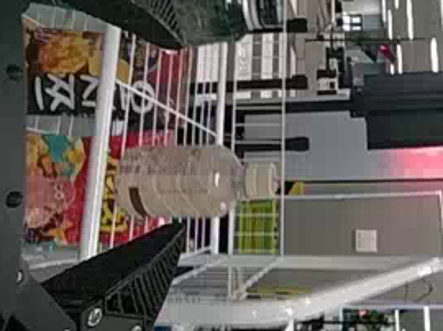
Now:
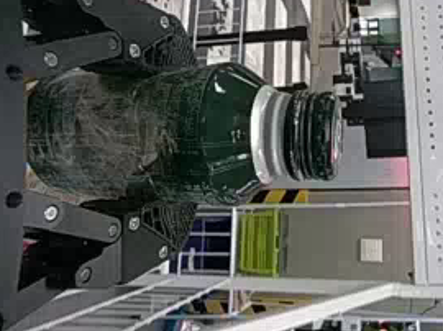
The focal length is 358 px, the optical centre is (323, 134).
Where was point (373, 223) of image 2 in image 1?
[368, 215]
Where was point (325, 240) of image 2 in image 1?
[320, 231]
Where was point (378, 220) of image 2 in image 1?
[372, 211]
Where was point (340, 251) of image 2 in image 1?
[335, 242]
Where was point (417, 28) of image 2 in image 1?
out of view
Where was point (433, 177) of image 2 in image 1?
out of view
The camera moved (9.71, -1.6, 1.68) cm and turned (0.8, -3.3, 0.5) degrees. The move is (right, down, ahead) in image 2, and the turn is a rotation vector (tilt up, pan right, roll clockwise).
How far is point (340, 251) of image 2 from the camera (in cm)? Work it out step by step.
Same point in image 1: (335, 242)
Lens distortion: small
Corrected for the turn = (335, 242) rotated by (-0.8, 3.3, -0.5) degrees = (357, 248)
Disparity in x = 357 - 340 = 17 px
Pixels from centre = 357 - 323 = 34 px
Depth = (focal length * move right - pixels from centre * move ahead) / disparity = (358 * 9.71 - 34 * 1.68) / 17 = (3476.18 - 57.12) / 17 = 3419.06 / 17 = 201.1 cm
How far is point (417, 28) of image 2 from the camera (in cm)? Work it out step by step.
Same point in image 1: out of view, so can't triangulate
Depth ~ 51.4 cm
